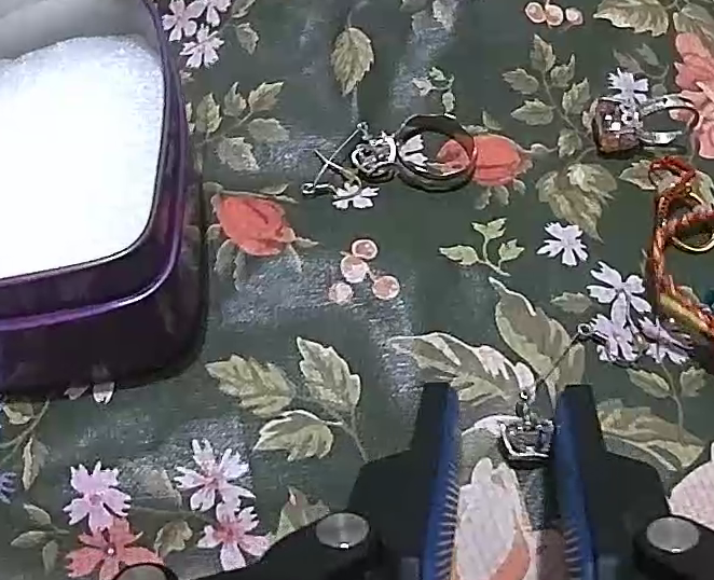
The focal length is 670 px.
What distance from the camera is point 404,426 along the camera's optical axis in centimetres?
11.8

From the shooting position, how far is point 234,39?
16.9 centimetres

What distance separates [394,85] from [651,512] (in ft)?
0.41

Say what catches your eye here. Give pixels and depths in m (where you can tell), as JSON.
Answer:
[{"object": "ring", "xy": [440, 167]}, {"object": "bed", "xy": [316, 0], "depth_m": 0.167}, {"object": "earring", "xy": [529, 437], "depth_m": 0.117}]

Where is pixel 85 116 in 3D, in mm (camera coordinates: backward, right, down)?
(-125, -57, -33)

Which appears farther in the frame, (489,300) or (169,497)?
(489,300)

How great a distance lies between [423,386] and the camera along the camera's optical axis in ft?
0.39

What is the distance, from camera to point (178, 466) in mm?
111

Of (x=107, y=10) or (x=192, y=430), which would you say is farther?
(x=107, y=10)

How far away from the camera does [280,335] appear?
12.7cm

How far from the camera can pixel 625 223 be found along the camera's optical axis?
0.15 metres

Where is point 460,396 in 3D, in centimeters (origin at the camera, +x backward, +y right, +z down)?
(-12.2, 1.9, 2.0)

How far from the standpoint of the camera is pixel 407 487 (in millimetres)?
90

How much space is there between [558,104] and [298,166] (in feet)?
0.24

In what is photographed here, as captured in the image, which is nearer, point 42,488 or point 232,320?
point 42,488

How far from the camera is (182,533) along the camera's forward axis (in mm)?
104

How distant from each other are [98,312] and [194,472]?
32mm

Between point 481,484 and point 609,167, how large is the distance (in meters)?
0.10
